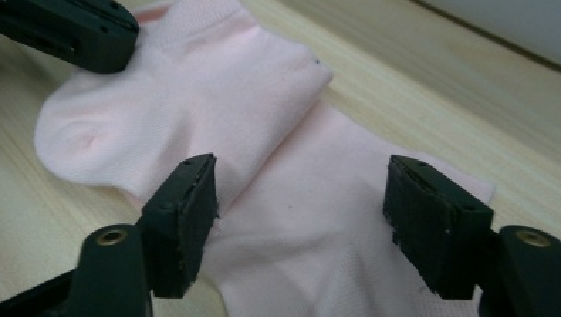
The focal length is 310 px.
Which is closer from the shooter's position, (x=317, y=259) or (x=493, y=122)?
(x=317, y=259)

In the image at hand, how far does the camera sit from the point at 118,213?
0.369ft

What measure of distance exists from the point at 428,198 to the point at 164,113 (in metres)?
0.085

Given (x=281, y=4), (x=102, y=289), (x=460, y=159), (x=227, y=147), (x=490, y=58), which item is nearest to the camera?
(x=102, y=289)

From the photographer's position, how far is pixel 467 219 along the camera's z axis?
0.063m

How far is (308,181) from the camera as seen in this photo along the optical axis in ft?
0.384

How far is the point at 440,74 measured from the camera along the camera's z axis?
138 millimetres

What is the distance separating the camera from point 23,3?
10.0cm

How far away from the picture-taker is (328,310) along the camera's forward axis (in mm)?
97

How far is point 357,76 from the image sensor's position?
0.139 m

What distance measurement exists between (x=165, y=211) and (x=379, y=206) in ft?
0.257

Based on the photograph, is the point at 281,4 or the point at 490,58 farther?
the point at 281,4

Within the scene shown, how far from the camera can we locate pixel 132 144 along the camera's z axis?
106mm

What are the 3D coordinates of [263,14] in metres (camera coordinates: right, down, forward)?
(-0.009, -0.075, 0.159)

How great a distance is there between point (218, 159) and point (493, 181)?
101mm

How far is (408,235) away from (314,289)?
0.037m

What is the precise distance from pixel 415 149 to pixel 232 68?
7.7 cm

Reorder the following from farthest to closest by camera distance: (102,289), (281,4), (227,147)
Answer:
(281,4) > (227,147) > (102,289)

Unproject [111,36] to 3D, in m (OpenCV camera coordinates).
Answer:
(-0.063, -0.045, 0.113)

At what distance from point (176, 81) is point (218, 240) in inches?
2.45

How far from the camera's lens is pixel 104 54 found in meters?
0.116

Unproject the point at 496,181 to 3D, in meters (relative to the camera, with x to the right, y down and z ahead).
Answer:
(0.080, 0.008, 0.115)
